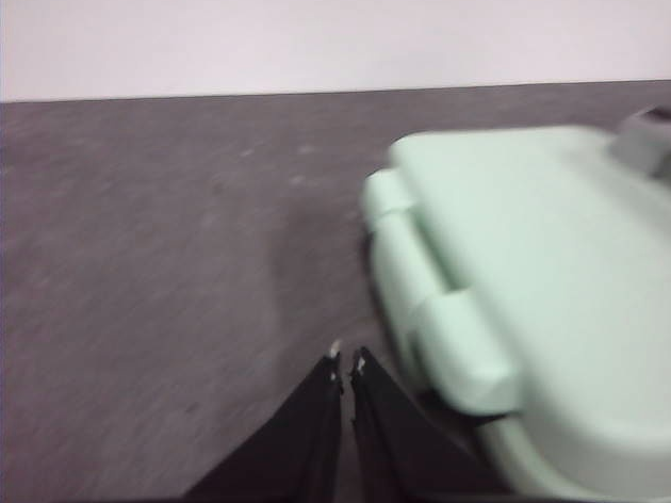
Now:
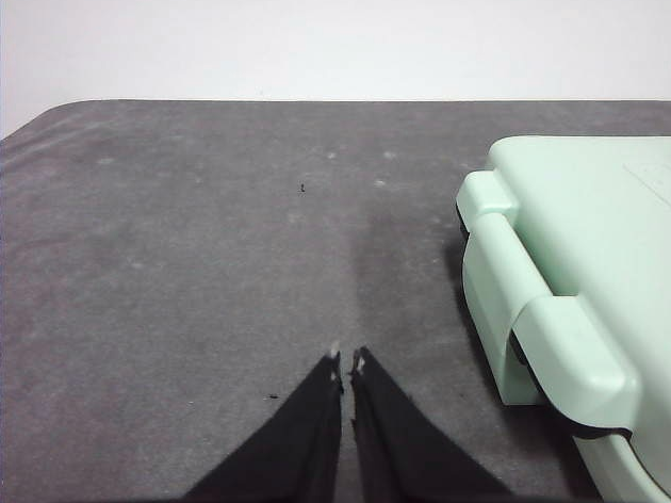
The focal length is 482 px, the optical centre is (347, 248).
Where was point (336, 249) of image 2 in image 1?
[253, 252]
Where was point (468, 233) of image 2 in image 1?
[372, 234]
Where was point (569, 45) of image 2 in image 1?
[473, 33]
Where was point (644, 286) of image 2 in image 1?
[521, 279]
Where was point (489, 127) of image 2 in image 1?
[402, 117]
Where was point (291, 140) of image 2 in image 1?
[204, 138]
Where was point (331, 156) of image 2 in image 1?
[246, 153]
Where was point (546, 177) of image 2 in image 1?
[442, 176]
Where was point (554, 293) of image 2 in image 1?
[449, 288]
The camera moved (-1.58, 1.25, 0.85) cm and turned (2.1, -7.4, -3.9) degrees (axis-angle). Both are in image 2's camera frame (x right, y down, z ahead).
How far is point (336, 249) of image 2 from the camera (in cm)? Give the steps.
In image 1: (253, 252)
Lens distortion: small
Corrected for the turn = (253, 252) rotated by (-2.1, 7.4, 3.9) degrees = (316, 265)
Parallax in x = 316 - 336 = -20 px
Pixels from centre = 316 - 347 = -31 px
Depth = (focal length * move right - pixels from centre * move ahead) / parallax = (482 * (-1.58) - (-31) * 0.85) / (-20) = (-761.56 - (-26.35)) / (-20) = -735.21 / (-20) = 36.8 cm
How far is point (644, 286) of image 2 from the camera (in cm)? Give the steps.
In image 1: (521, 279)
Lens distortion: small
Corrected for the turn = (521, 279) rotated by (-2.1, 7.4, 3.9) degrees = (593, 314)
Parallax in x = 593 - 644 = -51 px
Pixels from centre = 593 - 347 = 246 px
Depth = (focal length * move right - pixels from centre * move ahead) / parallax = (482 * (-1.58) - 246 * 0.85) / (-51) = (-761.56 - 209.1) / (-51) = -970.66 / (-51) = 19.0 cm
